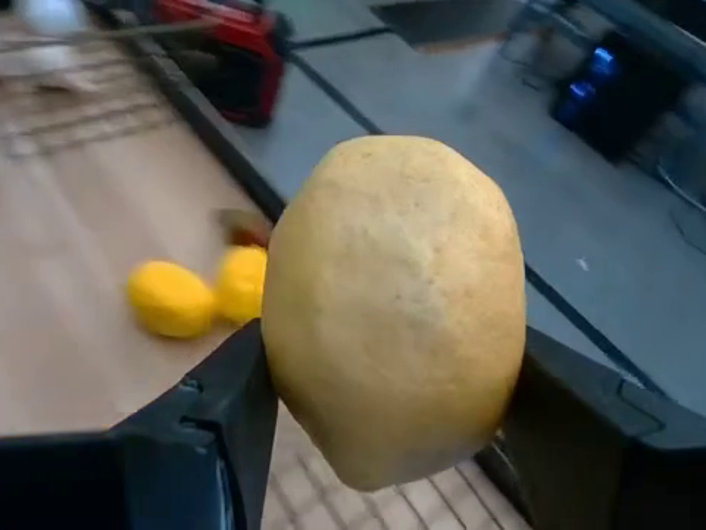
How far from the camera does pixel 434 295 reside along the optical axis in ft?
0.252

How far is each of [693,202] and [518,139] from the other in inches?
41.59

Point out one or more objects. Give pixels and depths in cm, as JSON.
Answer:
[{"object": "pale yellow fruit", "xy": [391, 301], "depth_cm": 7.7}]

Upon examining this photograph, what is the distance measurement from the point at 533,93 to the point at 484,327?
3.054 meters

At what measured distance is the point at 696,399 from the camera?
1748 mm

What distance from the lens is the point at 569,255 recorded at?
2.008m

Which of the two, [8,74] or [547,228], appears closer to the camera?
[8,74]

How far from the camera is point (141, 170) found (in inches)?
17.83

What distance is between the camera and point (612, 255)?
209.9 cm

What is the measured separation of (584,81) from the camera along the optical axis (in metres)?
2.516

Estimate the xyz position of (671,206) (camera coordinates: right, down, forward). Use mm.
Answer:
(1644, -300, 2511)

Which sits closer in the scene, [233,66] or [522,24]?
[233,66]

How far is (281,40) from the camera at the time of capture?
5.301 ft

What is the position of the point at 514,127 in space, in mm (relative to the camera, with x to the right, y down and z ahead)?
(829, -710, 2489)

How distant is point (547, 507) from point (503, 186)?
220.4cm

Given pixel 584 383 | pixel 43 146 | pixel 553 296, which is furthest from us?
pixel 553 296

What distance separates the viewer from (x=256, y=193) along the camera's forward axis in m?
0.471

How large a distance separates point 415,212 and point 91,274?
14.37 inches
